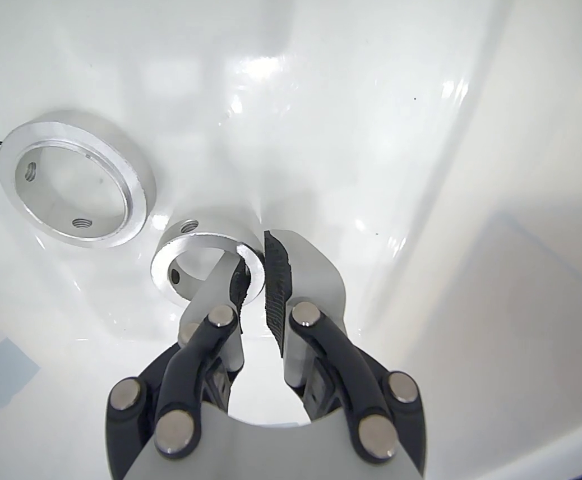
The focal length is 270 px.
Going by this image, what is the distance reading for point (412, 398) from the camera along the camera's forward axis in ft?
0.220

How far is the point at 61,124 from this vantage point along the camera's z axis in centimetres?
8.3

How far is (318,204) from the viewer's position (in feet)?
0.397

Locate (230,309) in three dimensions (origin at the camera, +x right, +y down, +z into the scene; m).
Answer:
(-0.021, 0.023, 0.089)

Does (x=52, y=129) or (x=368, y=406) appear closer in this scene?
(x=368, y=406)

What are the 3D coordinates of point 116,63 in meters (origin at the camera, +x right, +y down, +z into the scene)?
(-0.055, -0.056, 0.081)

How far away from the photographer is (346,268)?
14.8cm

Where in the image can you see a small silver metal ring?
[163, 266]

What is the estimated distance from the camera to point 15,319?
0.145 metres

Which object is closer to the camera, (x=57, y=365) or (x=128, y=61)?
(x=128, y=61)

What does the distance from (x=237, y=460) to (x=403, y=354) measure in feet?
0.635

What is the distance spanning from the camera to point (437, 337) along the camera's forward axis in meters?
0.180

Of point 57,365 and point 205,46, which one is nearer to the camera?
point 205,46

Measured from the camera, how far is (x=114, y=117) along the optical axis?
0.297 ft

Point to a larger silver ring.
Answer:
(139, 178)

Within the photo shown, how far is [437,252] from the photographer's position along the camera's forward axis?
0.482ft

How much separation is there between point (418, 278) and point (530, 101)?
0.098 metres

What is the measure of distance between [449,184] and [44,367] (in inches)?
11.25

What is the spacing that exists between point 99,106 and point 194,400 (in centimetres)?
9.7

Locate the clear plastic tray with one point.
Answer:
(328, 76)
